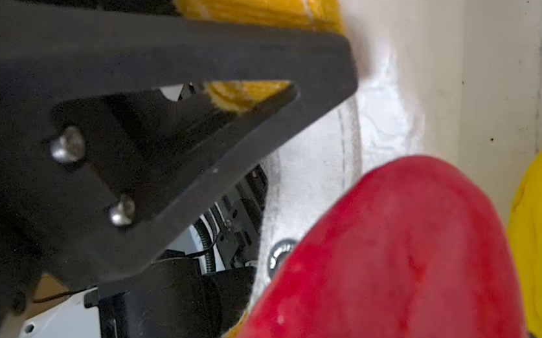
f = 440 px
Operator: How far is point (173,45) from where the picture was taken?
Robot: ~0.087 meters
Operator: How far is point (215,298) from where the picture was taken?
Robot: ~0.403 meters
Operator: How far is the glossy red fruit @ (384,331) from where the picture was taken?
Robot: ~0.073 meters
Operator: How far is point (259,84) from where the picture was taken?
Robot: ~0.101 meters
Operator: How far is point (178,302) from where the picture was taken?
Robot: ~0.375 meters
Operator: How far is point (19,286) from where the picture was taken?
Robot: ~0.112 meters
